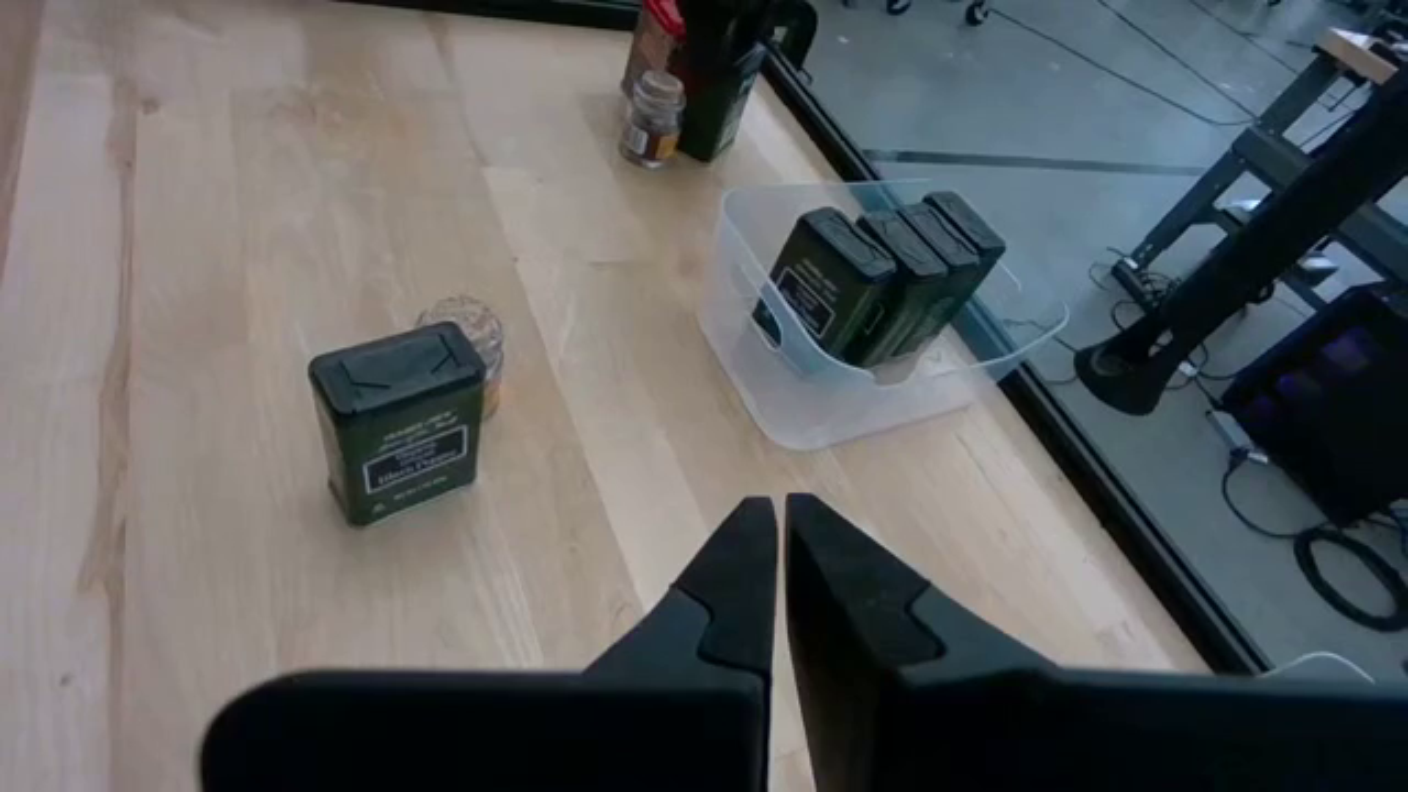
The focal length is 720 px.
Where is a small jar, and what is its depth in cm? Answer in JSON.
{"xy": [656, 95], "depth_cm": 50.5}
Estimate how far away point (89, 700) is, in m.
0.241
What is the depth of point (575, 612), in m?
0.310
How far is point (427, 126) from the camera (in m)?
0.490
